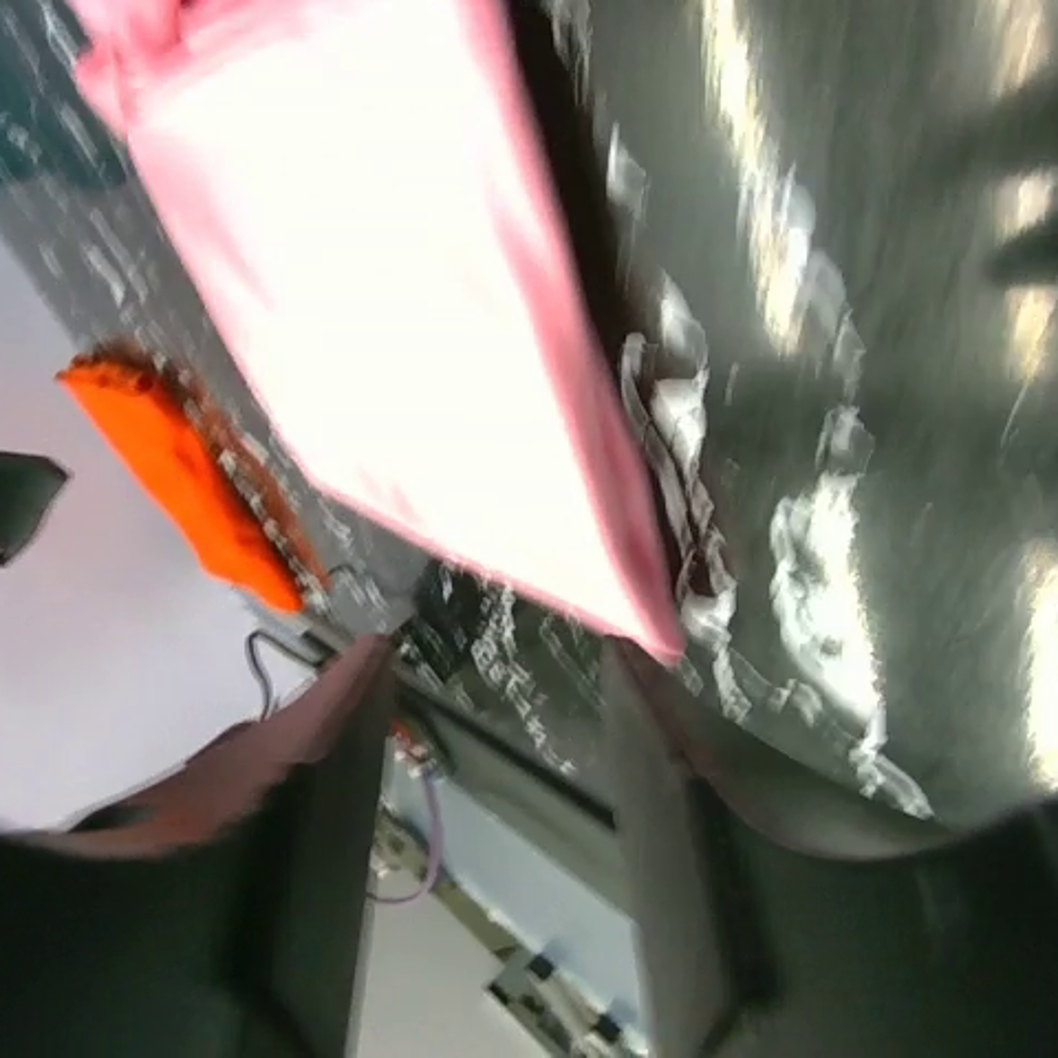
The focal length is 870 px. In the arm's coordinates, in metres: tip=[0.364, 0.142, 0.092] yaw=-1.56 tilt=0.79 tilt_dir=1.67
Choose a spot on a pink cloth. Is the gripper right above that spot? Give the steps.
Pink cloth: at (338, 155)
Spot straight below the gripper: (782, 400)
Error right in the image ≈ -0.137 m
Error up in the image ≈ 0.006 m
Image right, in the arm's axes = (cos(yaw), sin(yaw)) = (cos(-1.56), sin(-1.56)) = (0.011, -1.000)
Image up, in the arm's axes = (-sin(yaw), cos(yaw)) = (1.000, 0.011)
Move = error right * image right + error up * image up = -0.137 * (0.011, -1.000) + 0.006 * (1.000, 0.011) = (0.004, 0.137) m
Goal = tip + move = (0.364, 0.142) + (0.004, 0.137) = (0.368, 0.279) m
Distance to move = sqrt(0.004^2 + 0.137^2) = 0.137 m
Lined up (within 0.02 m)? 0.137 >= 0.02, so no
